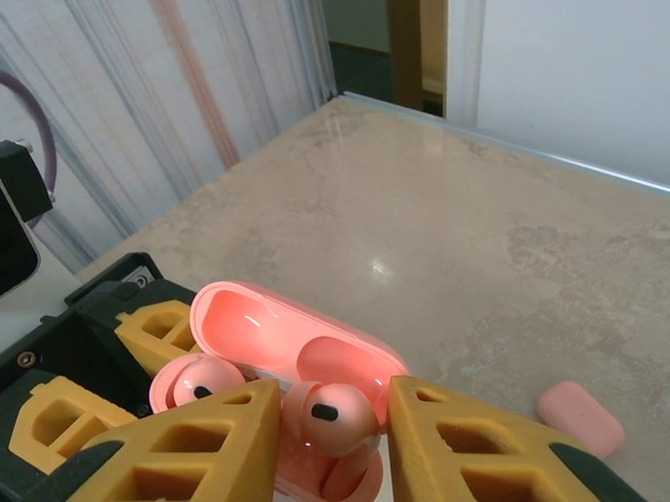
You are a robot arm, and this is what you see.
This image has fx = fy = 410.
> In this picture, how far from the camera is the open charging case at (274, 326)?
10.5 cm
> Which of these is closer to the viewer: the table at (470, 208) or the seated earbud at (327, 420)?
the seated earbud
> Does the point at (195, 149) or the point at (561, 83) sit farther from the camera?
the point at (195, 149)
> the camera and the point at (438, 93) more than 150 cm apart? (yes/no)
no
